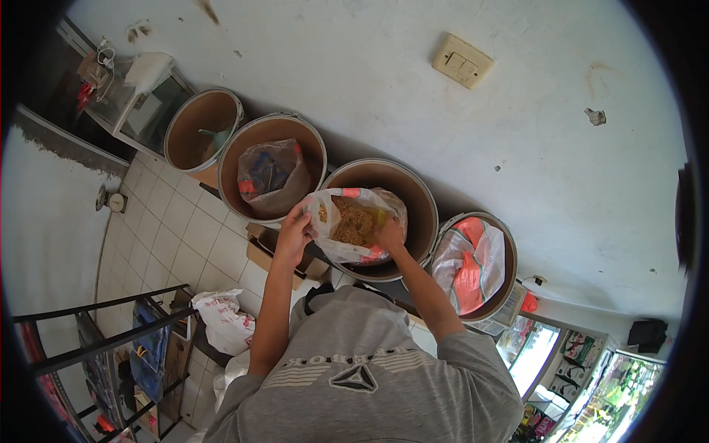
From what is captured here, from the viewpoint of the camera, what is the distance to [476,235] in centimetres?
61.4

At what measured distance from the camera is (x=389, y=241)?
23.95 inches

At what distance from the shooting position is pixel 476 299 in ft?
2.023

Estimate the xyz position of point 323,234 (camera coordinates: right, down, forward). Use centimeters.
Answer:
(-5.5, 3.1, 51.7)

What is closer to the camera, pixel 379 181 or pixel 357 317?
pixel 357 317

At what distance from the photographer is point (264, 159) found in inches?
34.50

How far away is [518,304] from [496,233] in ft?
2.278

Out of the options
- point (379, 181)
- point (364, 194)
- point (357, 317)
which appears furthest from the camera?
point (379, 181)

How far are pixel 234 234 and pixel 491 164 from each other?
1.519 m

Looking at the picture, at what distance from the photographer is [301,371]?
0.239 metres

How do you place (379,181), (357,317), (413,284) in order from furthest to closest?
1. (379,181)
2. (413,284)
3. (357,317)

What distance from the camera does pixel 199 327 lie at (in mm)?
1178

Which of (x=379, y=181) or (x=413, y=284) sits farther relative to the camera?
(x=379, y=181)

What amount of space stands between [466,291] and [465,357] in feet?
1.330

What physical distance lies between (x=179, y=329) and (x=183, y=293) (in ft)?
0.917

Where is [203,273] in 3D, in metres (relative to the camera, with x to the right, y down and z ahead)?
(-1.054, 0.379, 1.382)

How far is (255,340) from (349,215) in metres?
0.559

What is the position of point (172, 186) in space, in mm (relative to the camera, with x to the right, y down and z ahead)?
(-1477, -291, 1478)

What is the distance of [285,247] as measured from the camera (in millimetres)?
418

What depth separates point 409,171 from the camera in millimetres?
685

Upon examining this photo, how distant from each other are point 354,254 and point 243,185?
18.73 inches

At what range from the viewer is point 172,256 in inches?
55.21
